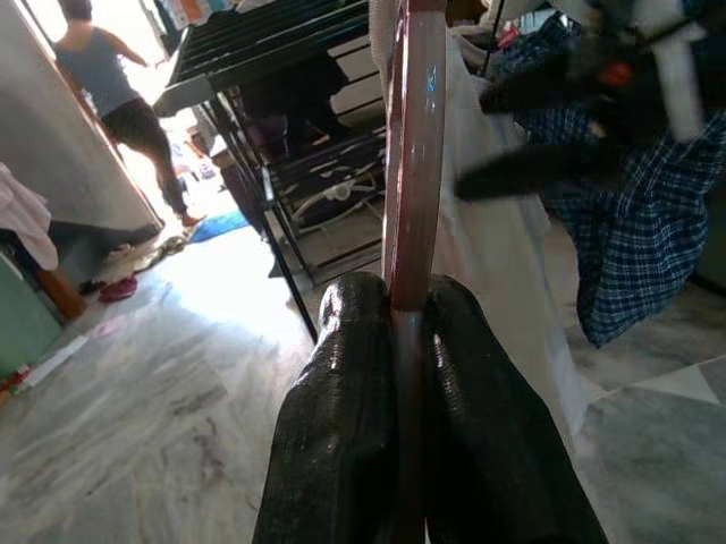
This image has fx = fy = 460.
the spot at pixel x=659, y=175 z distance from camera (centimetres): 55.7
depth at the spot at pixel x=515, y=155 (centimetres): 27.4
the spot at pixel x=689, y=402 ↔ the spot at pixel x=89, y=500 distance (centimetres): 142.5
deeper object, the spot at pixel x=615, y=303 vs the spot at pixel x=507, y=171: spot at pixel x=615, y=303
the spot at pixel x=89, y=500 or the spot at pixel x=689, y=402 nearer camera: spot at pixel x=689, y=402
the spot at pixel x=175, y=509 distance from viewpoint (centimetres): 107.2
